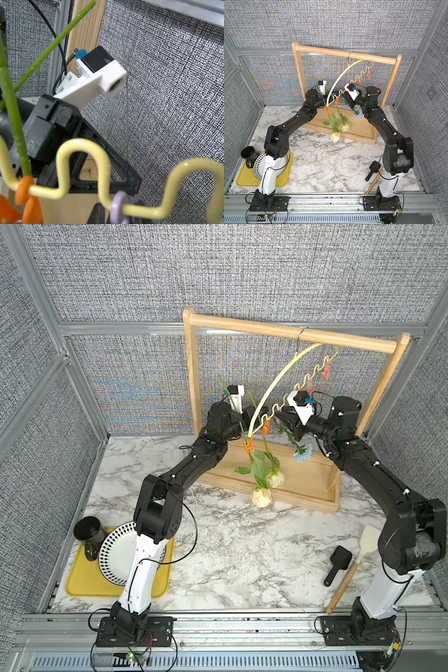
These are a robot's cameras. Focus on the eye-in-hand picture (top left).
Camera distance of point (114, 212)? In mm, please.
About 75 millimeters.
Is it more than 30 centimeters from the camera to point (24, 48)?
Yes
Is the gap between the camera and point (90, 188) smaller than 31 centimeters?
Yes
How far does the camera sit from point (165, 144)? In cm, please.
Close to 38.8 centimeters.
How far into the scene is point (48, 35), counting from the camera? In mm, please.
Point (48, 35) sits about 733 millimeters away.
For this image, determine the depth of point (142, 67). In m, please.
It's roughly 0.432 meters from the lens.
